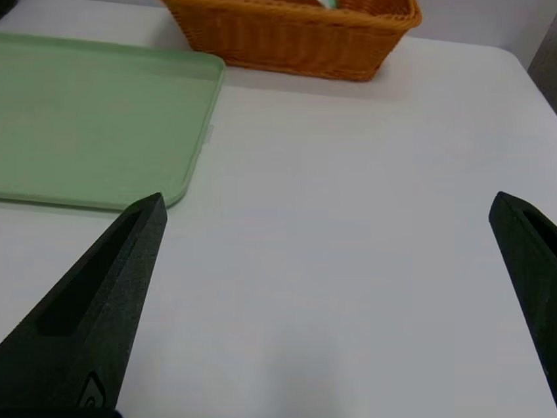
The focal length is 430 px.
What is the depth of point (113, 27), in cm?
57.2
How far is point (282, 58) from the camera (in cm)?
50.3
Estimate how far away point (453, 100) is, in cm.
51.3
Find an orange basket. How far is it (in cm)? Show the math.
Position in the image: (270, 33)
Opposite edges: (184, 33), (404, 33)
Size in the image = 404 - 184 = 220 px
Physical size ≈ 24.6 cm
Distance = focal length · physical size / size in the image = 430 · 24.6 / 220 = 48.1 cm
